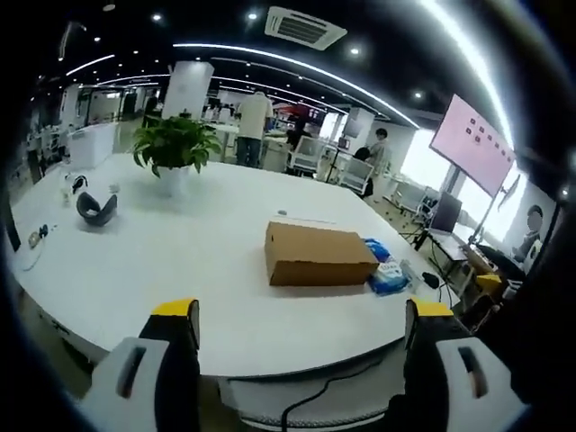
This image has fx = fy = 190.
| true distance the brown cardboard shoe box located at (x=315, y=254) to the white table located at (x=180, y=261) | 337 mm |
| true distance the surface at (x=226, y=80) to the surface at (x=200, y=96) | 1354 mm |
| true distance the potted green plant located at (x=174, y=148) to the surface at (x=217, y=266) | 422 mm |
